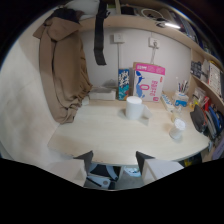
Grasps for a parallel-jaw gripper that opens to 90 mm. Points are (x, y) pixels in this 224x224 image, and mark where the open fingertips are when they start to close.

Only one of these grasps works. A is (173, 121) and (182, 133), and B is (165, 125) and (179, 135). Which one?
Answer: A

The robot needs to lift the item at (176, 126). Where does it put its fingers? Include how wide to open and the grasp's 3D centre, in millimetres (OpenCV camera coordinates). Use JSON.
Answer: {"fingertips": [[172, 122], [184, 131]], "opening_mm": 90, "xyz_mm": [335, 74, 341]}

